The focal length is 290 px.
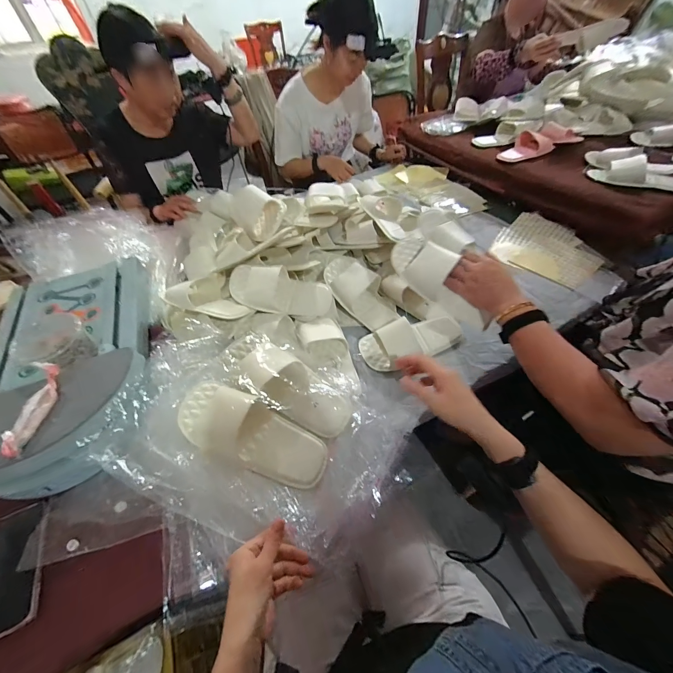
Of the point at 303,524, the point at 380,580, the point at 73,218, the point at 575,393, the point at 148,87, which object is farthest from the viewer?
the point at 148,87

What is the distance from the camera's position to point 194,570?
0.426m

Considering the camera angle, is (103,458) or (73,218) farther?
(73,218)

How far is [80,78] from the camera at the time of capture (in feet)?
5.206

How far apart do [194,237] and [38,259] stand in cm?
35.6

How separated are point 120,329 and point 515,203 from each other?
1120 millimetres

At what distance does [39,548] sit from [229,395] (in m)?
0.350

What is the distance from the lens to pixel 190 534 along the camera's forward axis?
0.441 metres

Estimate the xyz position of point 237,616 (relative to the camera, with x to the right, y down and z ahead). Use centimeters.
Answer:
(-11.2, 31.8, 33.4)

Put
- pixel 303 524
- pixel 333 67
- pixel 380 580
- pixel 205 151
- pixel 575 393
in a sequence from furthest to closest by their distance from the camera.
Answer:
1. pixel 205 151
2. pixel 333 67
3. pixel 380 580
4. pixel 303 524
5. pixel 575 393

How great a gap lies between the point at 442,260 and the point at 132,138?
3.520 ft

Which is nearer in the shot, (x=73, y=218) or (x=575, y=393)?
(x=575, y=393)

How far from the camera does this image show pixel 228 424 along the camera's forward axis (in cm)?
46.9

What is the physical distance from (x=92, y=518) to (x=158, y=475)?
14.2 centimetres

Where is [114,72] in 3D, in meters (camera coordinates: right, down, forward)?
(-0.613, -0.729, 0.811)

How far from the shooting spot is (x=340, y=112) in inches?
41.82

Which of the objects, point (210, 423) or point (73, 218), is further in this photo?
point (73, 218)

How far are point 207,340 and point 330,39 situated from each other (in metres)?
0.970

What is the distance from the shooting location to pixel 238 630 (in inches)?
12.82

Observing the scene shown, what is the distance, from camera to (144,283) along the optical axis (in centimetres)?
74.8

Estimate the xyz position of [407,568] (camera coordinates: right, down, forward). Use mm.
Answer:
(119, 389, 492)

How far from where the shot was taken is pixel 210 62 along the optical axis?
782 mm

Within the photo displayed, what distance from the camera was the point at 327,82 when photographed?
964mm
